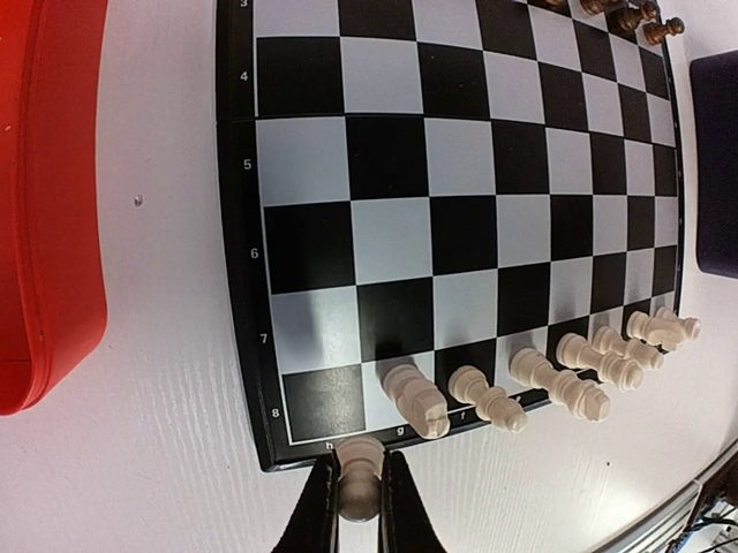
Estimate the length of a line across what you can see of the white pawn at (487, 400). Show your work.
Physical span: about 1.3 cm
Edge pixels: (477, 414), (498, 387)
Span in pixels = sqrt((498 - 477)^2 + (414 - 387)^2) = 34 px
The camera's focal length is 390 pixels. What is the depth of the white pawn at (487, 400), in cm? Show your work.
Depth = focal length * physical span / span in pixels = 390 * 1.3 / 34 = 14.9 cm
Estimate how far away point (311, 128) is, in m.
0.135
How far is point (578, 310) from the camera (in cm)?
18.0
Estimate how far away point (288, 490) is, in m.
0.170
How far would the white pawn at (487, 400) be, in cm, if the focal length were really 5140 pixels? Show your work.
Depth = focal length * physical span / span in pixels = 5140 * 1.3 / 34 = 196.5 cm
